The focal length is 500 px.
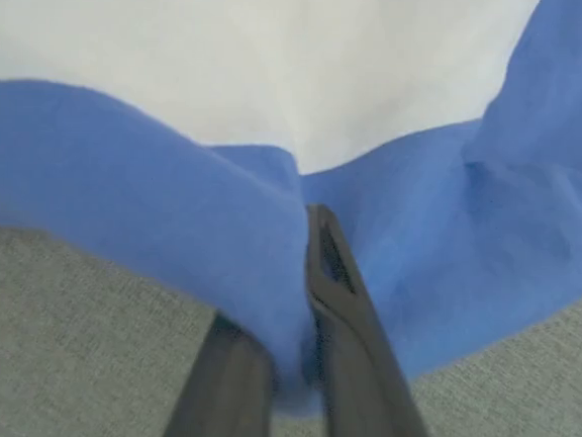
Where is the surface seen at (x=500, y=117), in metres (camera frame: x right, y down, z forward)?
(0.067, -0.032, 0.159)

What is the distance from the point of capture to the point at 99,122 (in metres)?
0.127

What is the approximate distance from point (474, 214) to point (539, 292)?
0.028m

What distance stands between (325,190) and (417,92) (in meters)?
0.044

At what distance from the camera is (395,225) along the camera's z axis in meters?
0.142

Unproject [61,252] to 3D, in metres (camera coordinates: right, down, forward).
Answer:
(-0.071, 0.010, 0.151)

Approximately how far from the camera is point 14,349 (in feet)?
0.482

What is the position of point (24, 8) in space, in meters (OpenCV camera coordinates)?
(-0.082, -0.064, 0.142)

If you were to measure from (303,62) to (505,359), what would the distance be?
4.34 inches

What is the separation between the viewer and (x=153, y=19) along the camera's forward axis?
14.8 centimetres

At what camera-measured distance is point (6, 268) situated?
149 millimetres

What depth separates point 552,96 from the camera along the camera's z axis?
161 millimetres

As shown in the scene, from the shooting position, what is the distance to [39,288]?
0.490 ft

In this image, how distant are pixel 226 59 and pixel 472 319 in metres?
0.105

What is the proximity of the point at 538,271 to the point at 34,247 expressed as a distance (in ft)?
0.494

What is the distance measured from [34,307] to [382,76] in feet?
0.424

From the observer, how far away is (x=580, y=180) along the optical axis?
157 mm

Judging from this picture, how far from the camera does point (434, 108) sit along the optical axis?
0.156m
